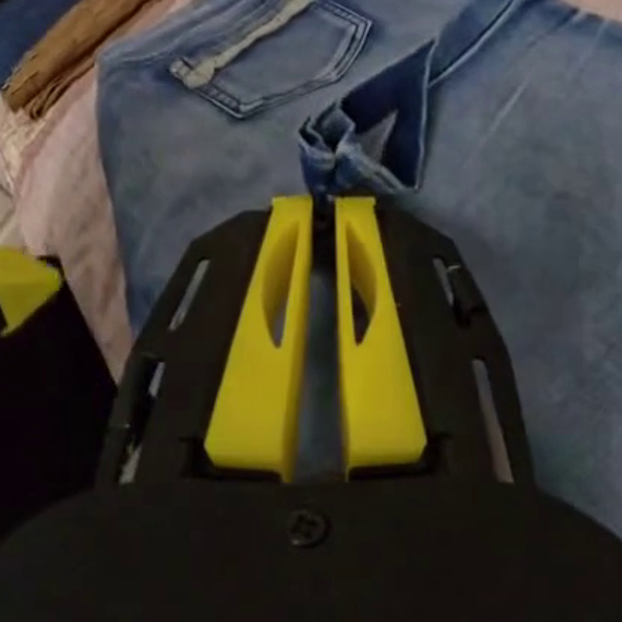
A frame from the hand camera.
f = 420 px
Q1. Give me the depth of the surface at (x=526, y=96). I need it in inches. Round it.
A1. The camera is 7 inches from the surface at (x=526, y=96).

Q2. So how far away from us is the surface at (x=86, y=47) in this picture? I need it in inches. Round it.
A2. I'd estimate 20 inches.

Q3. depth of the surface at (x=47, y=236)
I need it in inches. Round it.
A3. Its depth is about 14 inches.

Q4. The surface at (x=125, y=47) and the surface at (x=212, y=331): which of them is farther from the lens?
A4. Farther: the surface at (x=125, y=47)

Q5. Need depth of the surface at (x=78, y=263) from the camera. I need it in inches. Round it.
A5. The camera is 12 inches from the surface at (x=78, y=263).

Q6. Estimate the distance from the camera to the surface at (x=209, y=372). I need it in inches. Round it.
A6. Depth: 3 inches.

